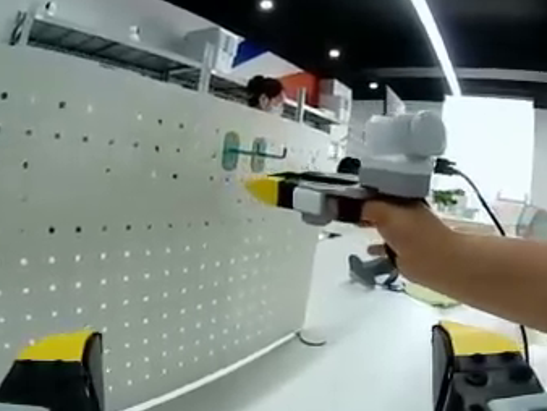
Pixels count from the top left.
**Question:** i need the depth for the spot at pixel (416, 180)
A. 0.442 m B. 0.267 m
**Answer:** B

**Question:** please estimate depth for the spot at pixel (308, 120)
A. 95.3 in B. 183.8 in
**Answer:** B

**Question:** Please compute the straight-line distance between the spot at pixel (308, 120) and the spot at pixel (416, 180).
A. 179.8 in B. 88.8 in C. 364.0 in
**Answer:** A

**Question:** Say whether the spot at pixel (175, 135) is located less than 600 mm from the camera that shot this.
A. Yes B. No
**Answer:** A

